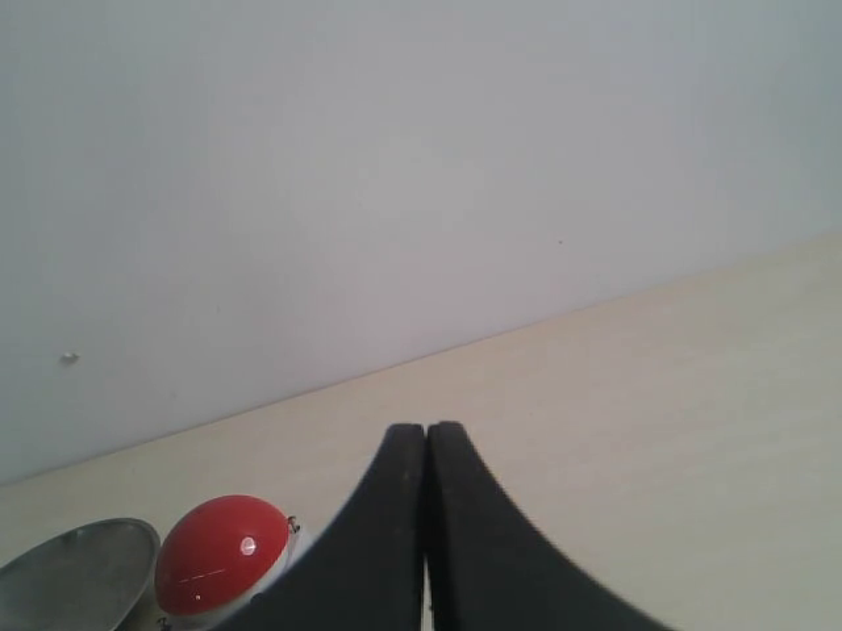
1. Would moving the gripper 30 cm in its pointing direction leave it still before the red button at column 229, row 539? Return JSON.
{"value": false}
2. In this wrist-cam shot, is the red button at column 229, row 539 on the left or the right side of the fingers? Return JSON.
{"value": "left"}
